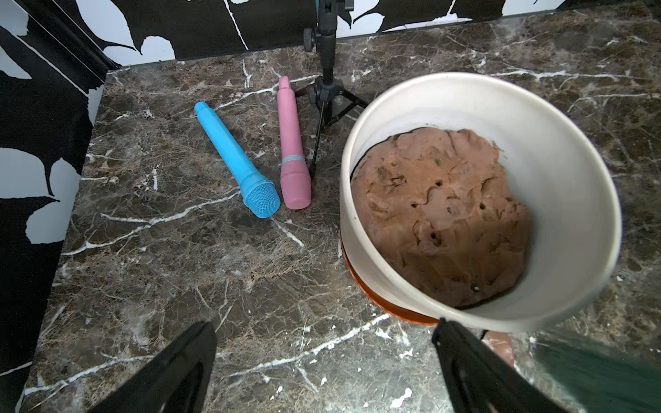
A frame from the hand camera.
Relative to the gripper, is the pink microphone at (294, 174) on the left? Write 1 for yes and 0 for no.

1

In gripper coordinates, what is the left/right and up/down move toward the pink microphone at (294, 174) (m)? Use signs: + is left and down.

(0.042, 0.029)

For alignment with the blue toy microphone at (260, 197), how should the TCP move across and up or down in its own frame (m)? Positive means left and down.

(0.089, 0.053)

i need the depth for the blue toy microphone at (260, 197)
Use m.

0.321

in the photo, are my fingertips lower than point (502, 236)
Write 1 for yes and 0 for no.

1

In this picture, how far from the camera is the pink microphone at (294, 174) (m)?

0.327

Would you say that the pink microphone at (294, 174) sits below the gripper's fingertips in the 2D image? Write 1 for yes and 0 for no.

0

